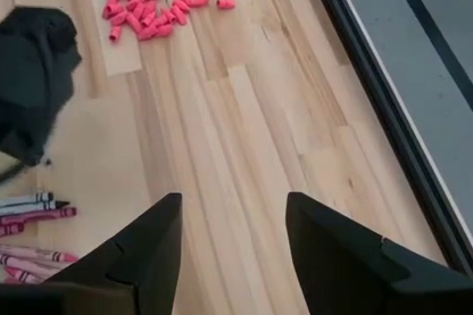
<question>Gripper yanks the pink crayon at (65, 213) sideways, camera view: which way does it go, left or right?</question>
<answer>right</answer>
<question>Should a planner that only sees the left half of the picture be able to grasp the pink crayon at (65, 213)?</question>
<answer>yes</answer>
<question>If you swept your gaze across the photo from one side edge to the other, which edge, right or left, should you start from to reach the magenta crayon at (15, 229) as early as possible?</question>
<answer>left</answer>
